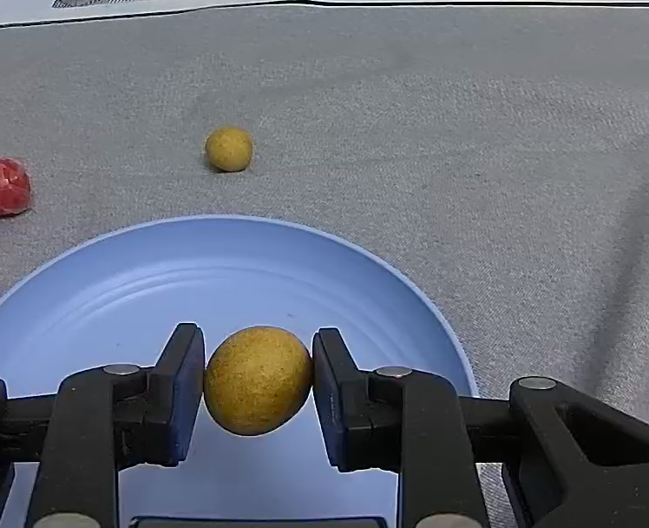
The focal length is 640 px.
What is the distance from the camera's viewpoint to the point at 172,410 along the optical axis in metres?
0.104

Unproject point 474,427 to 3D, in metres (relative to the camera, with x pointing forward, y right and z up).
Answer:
(0.094, 0.023, -0.025)

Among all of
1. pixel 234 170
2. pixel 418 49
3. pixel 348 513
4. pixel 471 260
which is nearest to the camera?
pixel 348 513

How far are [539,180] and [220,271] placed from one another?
18.6cm

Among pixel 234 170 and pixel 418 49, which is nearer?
pixel 234 170

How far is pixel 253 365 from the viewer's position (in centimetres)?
13.4

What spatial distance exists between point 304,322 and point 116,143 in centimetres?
18.1

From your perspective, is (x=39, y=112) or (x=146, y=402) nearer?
(x=146, y=402)

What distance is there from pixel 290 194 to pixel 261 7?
23.2 centimetres

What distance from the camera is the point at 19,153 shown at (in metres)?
0.367

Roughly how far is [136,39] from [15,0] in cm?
16.8

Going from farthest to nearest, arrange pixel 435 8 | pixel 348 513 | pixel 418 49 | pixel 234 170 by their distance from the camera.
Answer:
pixel 435 8 → pixel 418 49 → pixel 234 170 → pixel 348 513

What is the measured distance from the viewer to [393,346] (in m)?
0.264

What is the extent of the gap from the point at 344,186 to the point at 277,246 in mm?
78

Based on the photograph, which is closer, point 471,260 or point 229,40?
point 471,260

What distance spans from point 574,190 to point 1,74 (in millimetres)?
404

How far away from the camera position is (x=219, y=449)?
237 mm

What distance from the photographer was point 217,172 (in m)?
0.360

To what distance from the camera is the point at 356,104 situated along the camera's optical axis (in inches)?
15.78

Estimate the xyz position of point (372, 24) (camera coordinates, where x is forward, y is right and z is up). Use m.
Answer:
(0.479, 0.040, 0.183)

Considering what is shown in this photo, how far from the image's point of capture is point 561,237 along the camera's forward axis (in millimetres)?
323

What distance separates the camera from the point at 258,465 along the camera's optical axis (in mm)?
233

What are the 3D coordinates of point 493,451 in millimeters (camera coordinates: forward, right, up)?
(95, 26, -29)
